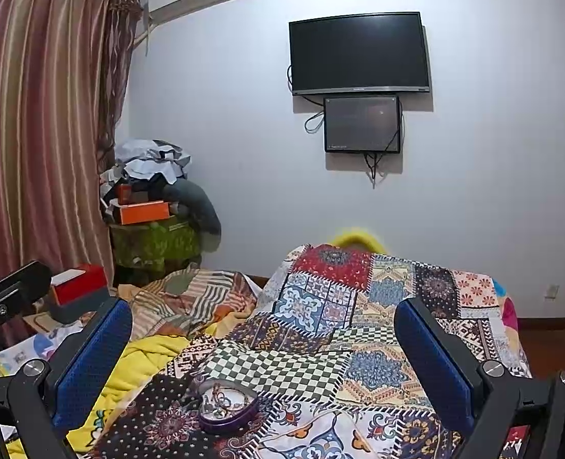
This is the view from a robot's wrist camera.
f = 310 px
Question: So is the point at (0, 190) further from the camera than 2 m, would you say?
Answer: no

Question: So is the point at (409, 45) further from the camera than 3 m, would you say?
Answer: no

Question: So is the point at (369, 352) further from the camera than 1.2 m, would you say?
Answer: no

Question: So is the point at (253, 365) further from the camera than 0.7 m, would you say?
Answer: no

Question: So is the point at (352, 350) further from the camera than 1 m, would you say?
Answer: no

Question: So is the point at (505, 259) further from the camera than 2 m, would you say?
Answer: no

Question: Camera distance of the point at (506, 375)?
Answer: 0.068 m

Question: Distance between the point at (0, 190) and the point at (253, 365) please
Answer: 1.667 m

